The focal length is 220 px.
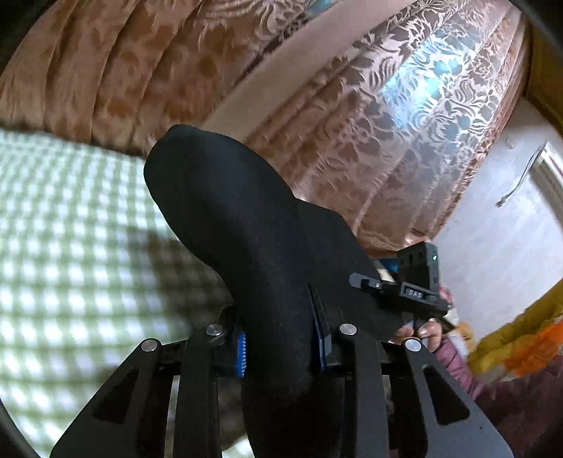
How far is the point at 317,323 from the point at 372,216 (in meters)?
0.63

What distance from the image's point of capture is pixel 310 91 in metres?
0.33

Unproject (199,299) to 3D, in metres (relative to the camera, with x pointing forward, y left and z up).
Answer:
(0.242, 0.100, -0.078)

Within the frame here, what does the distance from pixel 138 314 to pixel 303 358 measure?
18.3cm

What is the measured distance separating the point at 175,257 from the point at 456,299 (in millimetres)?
1580

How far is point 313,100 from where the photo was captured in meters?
0.36

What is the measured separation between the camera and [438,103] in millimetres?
370

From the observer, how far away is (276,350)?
0.261 ft

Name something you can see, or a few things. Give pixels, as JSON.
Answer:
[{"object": "white wall", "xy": [499, 246]}]

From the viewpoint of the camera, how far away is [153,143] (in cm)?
31.4

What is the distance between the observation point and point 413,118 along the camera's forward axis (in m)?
0.41

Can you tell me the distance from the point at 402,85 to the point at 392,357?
0.52 m

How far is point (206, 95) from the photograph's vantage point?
27.7cm

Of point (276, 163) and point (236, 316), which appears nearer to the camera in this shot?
point (236, 316)

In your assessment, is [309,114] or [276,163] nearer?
[309,114]

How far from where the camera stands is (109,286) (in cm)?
16.6

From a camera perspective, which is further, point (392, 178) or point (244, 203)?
point (392, 178)

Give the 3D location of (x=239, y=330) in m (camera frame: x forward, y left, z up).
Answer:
(0.084, 0.018, -0.040)
